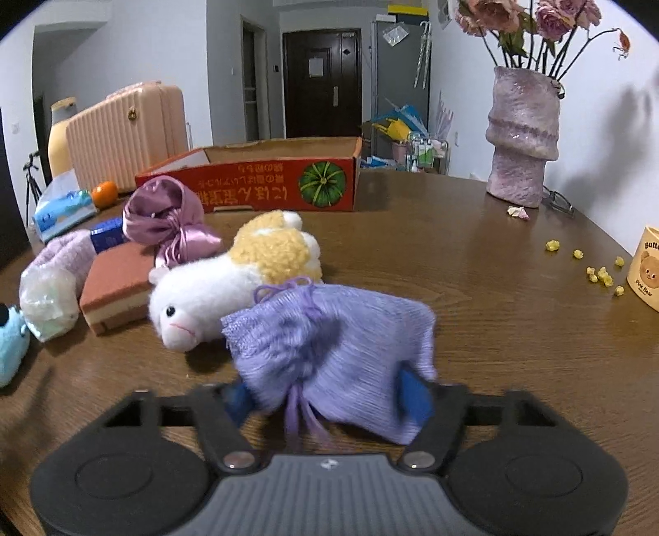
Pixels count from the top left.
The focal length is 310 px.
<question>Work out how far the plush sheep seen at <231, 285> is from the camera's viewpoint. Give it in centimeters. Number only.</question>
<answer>17.2</answer>
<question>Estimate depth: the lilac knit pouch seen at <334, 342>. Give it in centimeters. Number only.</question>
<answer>12.9</answer>
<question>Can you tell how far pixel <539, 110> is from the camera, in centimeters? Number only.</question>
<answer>33.2</answer>
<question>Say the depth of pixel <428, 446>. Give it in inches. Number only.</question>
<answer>2.4</answer>
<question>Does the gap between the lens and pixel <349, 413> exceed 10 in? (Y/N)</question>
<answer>N</answer>
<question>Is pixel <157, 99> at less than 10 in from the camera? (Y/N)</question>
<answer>N</answer>
